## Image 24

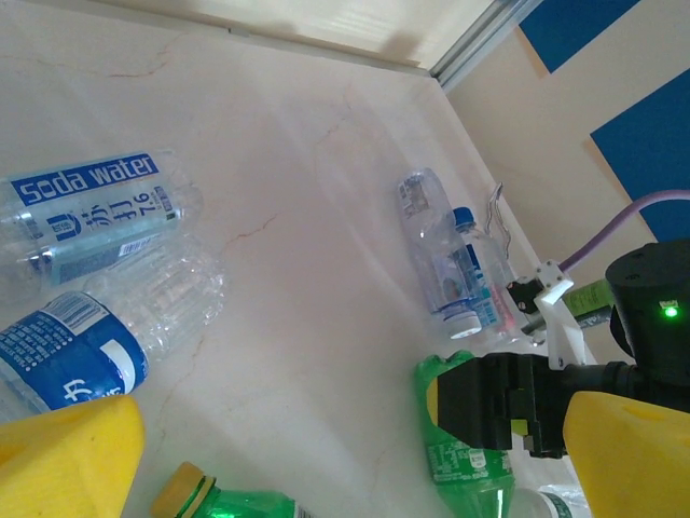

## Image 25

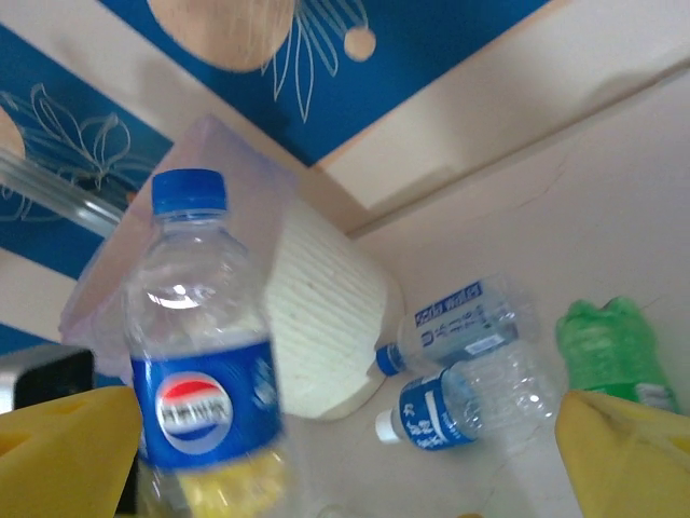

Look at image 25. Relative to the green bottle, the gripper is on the left.
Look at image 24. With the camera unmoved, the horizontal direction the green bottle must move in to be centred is left.
